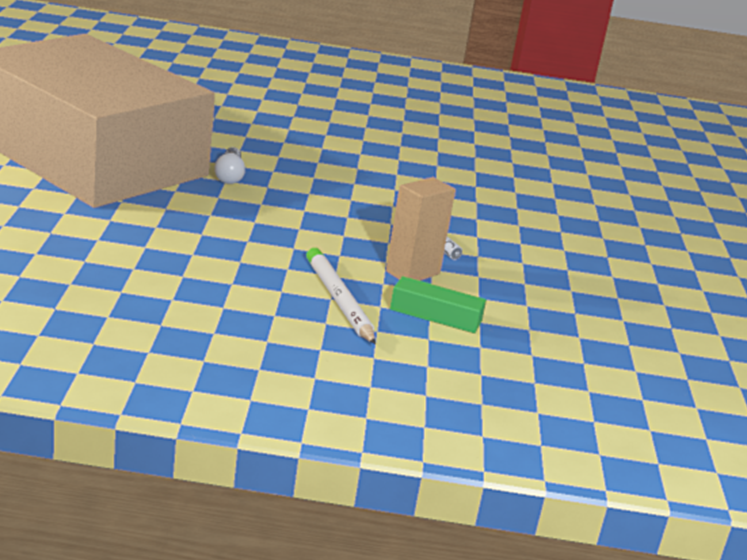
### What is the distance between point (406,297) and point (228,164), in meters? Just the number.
0.215

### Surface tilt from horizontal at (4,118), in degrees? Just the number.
90

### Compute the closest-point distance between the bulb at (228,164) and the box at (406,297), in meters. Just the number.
0.192

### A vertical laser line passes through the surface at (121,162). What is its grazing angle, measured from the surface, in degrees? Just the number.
0

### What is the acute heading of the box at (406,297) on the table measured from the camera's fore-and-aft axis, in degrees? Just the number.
76

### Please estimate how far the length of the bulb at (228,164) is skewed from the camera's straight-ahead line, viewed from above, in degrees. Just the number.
5

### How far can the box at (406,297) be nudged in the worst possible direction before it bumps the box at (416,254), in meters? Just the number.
0.021

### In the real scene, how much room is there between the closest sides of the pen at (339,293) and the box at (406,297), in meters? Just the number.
0.024

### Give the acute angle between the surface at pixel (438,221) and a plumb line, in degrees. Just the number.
0

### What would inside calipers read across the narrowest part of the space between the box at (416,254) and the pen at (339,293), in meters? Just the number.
0.041

